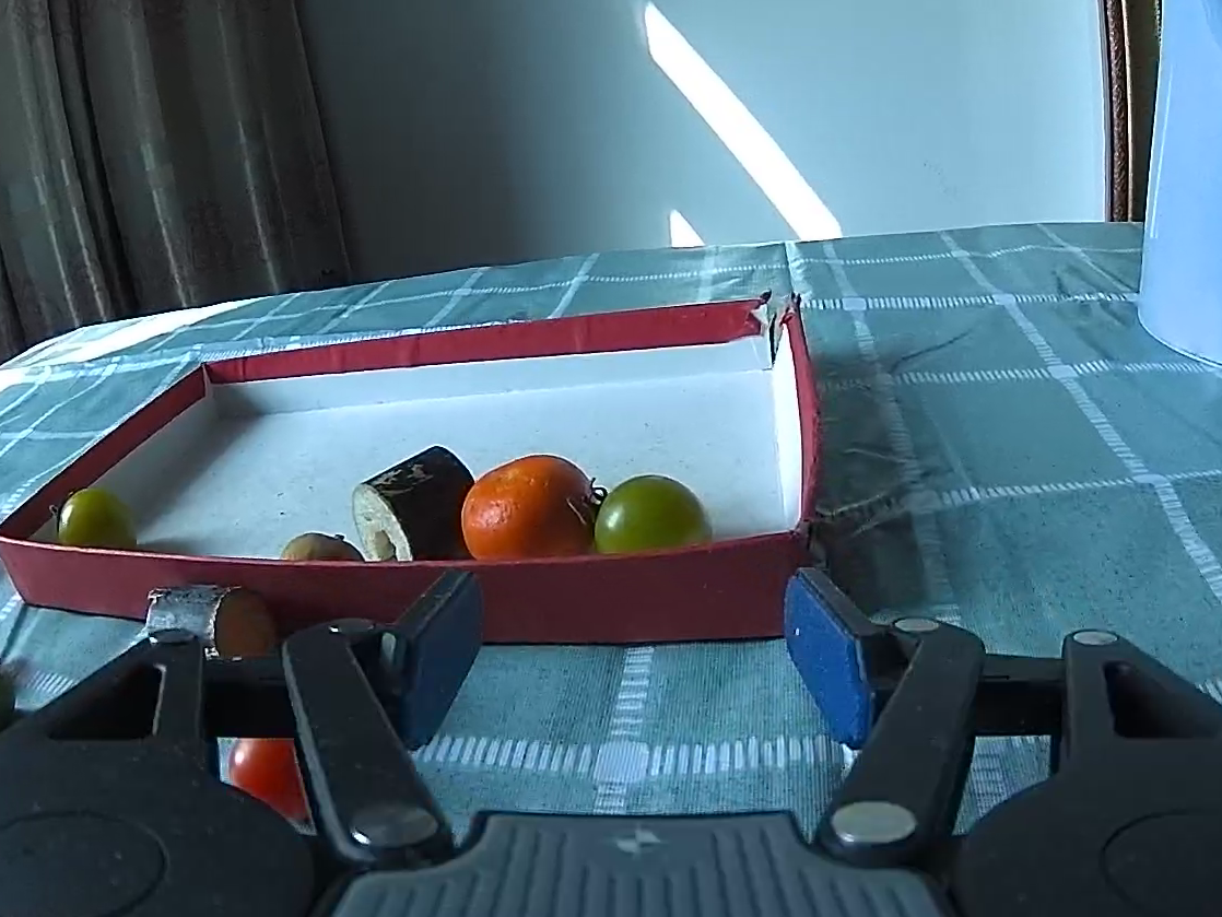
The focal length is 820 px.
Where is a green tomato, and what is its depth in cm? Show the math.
Location: (646, 512)
Opposite edges: (597, 517), (702, 508)
Size in the image = sqrt((702 - 597)^2 + (517 - 508)^2) = 105 px
Real size: about 3.1 cm
Distance = focal length * real size / size in the image = 820 * 3.1 / 105 = 24.2 cm
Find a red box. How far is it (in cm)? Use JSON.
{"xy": [251, 453], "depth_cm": 37.4}
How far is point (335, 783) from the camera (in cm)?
6.1
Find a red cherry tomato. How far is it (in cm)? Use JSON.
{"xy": [263, 763], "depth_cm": 15.4}
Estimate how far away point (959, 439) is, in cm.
30.2
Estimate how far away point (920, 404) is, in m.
0.334
